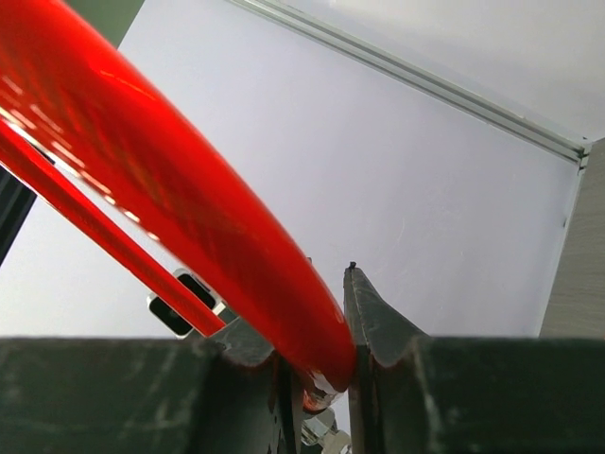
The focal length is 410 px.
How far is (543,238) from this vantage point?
2.708 feet

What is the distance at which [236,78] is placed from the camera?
0.803 metres

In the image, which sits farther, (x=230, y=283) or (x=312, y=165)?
(x=312, y=165)

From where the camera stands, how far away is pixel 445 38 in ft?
2.328

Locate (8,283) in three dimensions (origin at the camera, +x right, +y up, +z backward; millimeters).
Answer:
(-492, -94, -722)

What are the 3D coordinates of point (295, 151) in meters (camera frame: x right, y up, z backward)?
(-0.012, 0.145, -0.797)

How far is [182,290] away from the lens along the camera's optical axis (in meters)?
0.215

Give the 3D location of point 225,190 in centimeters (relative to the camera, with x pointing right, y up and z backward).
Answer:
(-1.1, 0.5, -6.1)

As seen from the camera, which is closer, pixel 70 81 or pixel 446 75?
pixel 70 81

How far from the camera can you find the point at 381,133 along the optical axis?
0.818m

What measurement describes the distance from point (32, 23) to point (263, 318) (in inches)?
1.96

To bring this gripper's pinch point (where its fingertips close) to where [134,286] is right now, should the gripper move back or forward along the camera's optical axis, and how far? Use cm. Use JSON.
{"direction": "forward", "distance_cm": 59.2}

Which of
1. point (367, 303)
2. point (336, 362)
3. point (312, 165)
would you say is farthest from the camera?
point (312, 165)

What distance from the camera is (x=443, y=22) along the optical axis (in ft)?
2.223

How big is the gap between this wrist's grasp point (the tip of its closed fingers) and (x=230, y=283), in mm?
87

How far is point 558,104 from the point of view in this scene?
0.740m

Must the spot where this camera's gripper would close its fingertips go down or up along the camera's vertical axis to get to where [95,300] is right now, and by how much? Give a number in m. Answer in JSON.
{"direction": "down", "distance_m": 0.109}

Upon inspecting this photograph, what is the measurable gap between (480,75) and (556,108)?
0.533ft

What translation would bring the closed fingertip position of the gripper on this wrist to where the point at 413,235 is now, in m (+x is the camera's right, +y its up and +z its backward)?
(0.213, 0.001, -0.651)

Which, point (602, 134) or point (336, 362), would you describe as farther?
point (602, 134)

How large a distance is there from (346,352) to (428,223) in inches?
30.24

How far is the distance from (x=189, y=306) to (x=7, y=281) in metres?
0.669

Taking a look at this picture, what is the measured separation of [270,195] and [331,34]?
1.130 ft

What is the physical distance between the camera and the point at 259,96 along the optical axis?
803 mm

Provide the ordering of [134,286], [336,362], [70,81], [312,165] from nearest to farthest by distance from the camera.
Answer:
[70,81]
[336,362]
[134,286]
[312,165]

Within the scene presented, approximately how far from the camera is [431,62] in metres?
0.786

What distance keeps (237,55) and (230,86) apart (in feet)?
0.218
